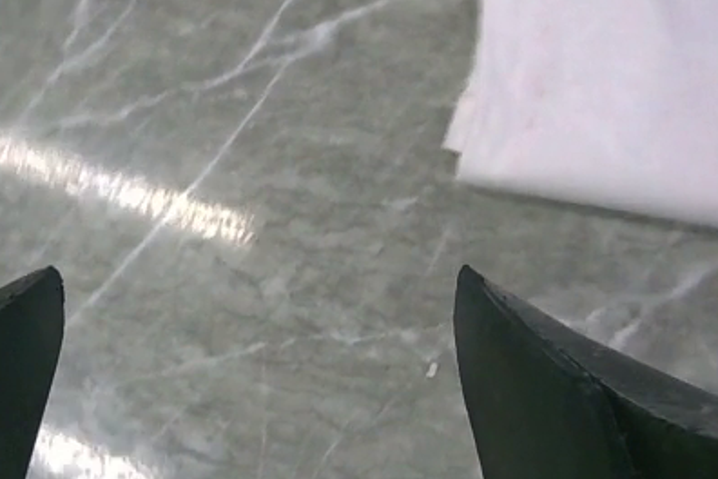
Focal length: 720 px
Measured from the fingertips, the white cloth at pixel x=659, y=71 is 26.8 cm away.
